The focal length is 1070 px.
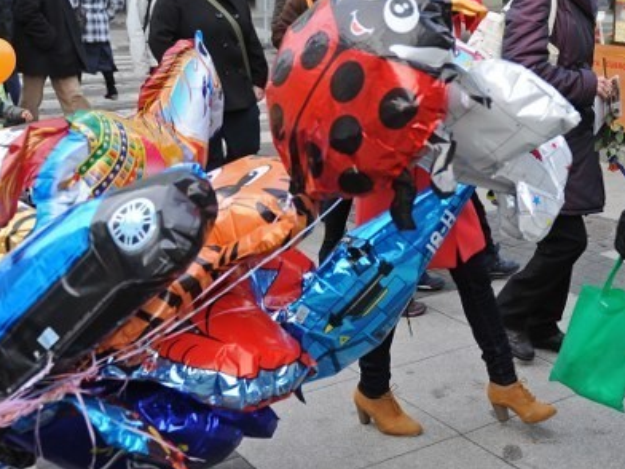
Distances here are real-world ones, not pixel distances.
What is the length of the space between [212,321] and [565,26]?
2292 mm

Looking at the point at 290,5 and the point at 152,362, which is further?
the point at 290,5

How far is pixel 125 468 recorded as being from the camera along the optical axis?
8.87 ft

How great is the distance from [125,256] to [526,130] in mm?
1196

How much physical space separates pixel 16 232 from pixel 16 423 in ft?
1.48

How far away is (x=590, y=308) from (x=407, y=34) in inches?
57.1

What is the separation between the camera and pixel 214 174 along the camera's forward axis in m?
3.10

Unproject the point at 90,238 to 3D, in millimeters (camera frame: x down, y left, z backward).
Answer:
(7, 465, -2313)

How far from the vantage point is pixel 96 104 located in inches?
499

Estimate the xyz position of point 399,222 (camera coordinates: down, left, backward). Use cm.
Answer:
(-3, -24, -290)

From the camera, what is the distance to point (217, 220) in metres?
2.73

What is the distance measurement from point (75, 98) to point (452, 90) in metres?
6.33

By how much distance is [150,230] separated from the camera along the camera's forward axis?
230 centimetres

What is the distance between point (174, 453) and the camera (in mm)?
2659

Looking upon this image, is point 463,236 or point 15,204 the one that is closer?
point 15,204

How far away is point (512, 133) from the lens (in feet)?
9.52

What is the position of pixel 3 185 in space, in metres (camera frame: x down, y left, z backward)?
(-0.11, 0.68, -2.47)

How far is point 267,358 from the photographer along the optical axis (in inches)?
107

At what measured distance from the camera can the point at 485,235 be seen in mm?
4034

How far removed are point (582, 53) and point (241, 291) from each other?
2209mm

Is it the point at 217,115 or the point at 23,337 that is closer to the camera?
the point at 23,337

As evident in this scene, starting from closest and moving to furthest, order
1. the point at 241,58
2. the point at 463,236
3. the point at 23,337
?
the point at 23,337 → the point at 463,236 → the point at 241,58

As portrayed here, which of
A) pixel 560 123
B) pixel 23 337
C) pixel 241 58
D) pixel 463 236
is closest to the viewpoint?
pixel 23 337
